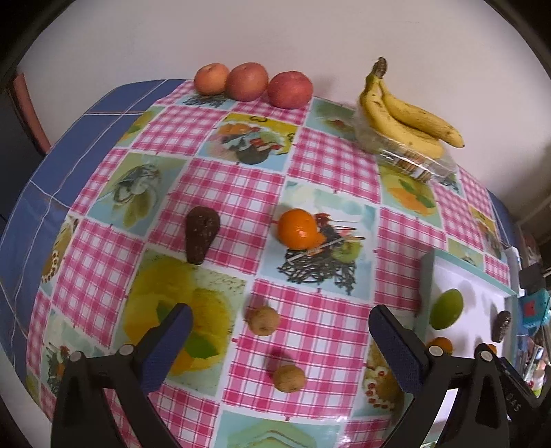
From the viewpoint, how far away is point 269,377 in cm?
15.8

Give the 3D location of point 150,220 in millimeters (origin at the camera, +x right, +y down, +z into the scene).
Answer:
(-142, -25, 203)

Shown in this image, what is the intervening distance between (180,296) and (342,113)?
39.9 centimetres

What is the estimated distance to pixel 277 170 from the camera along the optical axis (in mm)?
245

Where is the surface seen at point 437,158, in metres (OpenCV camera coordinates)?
(0.255, -0.135, 0.250)

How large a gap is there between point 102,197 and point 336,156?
0.327 meters

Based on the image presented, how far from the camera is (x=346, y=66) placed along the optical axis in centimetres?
28.3

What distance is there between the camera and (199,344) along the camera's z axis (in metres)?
0.162

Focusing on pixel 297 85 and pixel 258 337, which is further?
pixel 297 85

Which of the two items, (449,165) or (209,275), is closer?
(209,275)

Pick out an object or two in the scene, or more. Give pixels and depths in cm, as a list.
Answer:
- tray (425, 275): 19.9 cm
- dark fruit (202, 234): 18.0 cm
- cloth (241, 193): 23.0 cm
- small brown fruit (264, 321): 16.1 cm

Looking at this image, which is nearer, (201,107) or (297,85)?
(297,85)

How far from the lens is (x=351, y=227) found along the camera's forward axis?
230mm

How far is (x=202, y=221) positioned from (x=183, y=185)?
0.259 ft

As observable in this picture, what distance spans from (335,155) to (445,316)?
0.820 feet

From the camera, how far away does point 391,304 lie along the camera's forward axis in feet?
0.648

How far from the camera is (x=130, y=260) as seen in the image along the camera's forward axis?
182 millimetres

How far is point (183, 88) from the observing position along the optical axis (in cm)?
33.2
